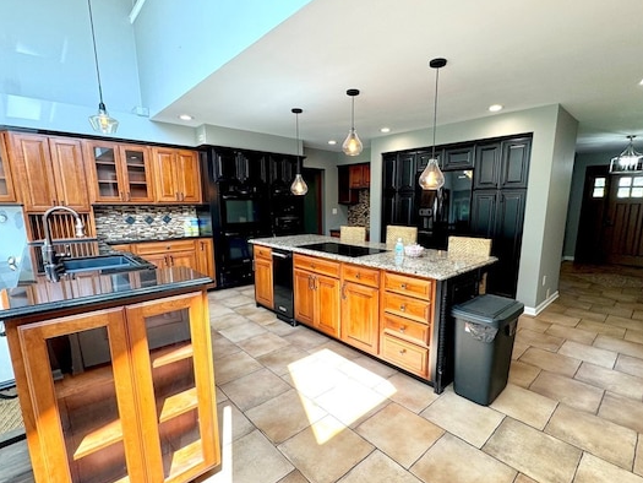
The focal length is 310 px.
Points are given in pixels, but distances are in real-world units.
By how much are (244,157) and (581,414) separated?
5.25m

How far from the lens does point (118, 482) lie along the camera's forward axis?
1.41 m

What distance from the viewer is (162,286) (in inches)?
55.9

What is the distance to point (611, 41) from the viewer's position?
6.75 ft

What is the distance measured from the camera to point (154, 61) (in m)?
4.29

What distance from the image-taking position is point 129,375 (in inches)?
53.1

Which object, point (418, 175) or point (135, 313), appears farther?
point (418, 175)

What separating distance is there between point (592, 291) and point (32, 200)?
314 inches

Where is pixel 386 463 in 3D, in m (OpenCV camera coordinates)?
(0.37, 1.24, 1.63)

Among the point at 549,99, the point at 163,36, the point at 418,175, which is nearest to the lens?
the point at 549,99

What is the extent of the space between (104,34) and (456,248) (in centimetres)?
564

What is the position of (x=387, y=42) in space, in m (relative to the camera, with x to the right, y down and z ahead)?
(0.48, -1.39, 2.25)

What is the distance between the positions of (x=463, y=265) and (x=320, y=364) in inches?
59.0

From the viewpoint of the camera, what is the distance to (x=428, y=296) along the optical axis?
2234 mm

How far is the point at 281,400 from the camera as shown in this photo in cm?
225

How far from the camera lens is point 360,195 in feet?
24.2

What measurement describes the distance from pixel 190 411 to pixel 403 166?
4.64 metres

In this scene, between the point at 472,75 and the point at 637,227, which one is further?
the point at 637,227

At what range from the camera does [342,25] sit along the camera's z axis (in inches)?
81.4

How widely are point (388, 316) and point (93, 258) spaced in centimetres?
241

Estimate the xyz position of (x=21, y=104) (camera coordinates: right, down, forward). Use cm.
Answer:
(-341, -154, 402)

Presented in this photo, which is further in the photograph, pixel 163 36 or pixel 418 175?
pixel 418 175

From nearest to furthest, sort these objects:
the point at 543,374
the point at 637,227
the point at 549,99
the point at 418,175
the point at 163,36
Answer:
the point at 543,374, the point at 549,99, the point at 163,36, the point at 418,175, the point at 637,227
